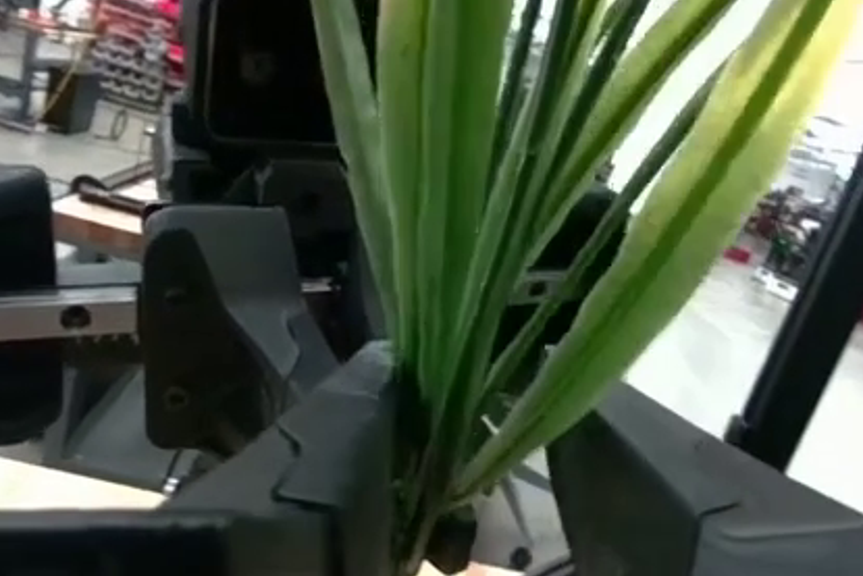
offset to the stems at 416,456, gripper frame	1.0 centimetres left; 0.6 centimetres down; 1.3 centimetres back
